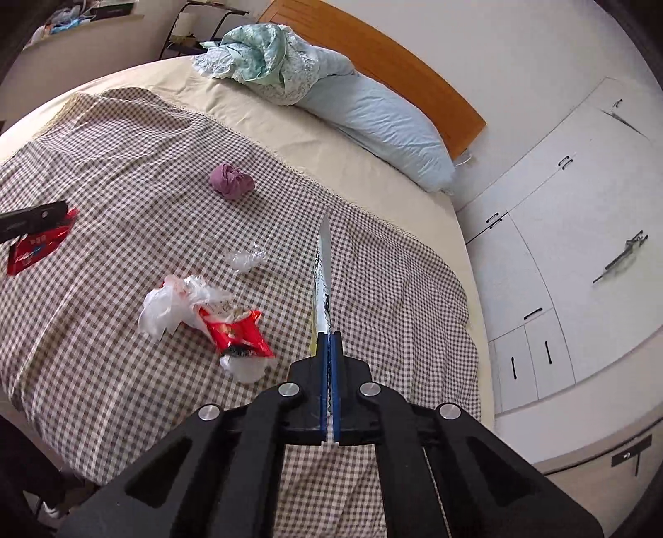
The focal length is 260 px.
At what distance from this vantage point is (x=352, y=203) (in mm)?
733

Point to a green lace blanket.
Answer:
[257, 54]

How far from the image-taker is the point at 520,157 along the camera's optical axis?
4.880 ft

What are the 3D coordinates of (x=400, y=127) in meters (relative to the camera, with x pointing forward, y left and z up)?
(1.006, -0.329, 0.679)

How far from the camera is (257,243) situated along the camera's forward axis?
474 millimetres

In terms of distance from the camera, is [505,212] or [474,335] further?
[505,212]

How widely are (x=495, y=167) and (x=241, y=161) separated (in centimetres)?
198.8

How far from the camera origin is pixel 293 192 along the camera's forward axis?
2.017ft

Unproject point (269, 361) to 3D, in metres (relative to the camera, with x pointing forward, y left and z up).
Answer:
(0.366, 0.091, -0.132)

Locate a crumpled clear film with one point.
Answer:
(247,259)

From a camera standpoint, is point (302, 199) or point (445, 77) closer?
point (302, 199)

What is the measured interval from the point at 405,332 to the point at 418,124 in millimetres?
1035

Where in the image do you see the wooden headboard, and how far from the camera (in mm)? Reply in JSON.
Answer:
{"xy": [414, 70], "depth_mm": 1210}

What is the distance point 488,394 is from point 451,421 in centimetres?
82.3

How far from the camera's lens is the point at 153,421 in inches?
8.34

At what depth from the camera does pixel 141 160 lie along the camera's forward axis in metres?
0.373

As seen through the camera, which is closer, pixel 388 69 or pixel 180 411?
pixel 180 411

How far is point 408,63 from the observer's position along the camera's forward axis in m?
1.184

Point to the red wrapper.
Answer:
(37, 248)

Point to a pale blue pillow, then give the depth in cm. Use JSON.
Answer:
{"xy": [381, 120], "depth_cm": 98.7}

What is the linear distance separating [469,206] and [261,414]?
228.8cm

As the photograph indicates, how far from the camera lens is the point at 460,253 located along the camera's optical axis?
1029mm

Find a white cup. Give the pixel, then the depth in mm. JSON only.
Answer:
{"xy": [246, 369], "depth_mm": 315}
